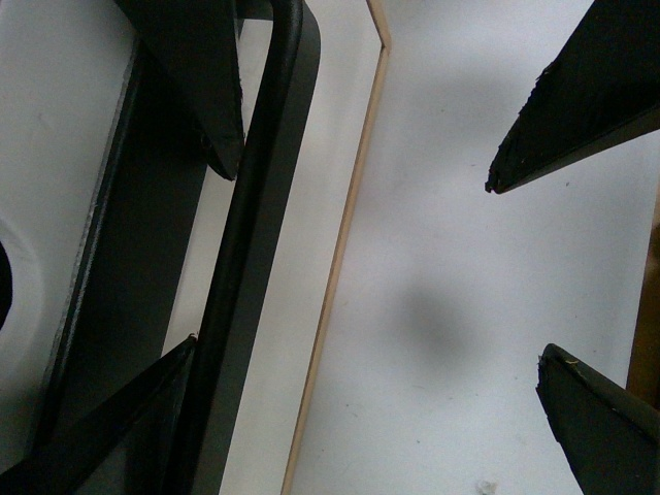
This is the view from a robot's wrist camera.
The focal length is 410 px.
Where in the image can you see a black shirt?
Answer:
There isn't a black shirt in this view.
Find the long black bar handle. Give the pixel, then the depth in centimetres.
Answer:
(253, 237), 8 centimetres
